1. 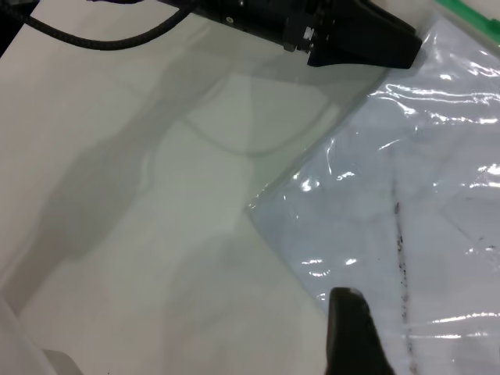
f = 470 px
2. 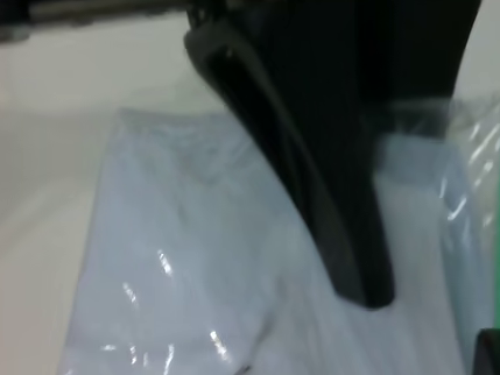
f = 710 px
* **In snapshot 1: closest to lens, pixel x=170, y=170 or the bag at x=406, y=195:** The bag at x=406, y=195.
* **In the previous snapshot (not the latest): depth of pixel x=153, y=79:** 528mm.
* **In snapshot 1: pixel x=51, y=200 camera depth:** 547mm.
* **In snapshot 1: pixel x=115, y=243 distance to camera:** 479mm.
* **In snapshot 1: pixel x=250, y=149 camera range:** 435mm.
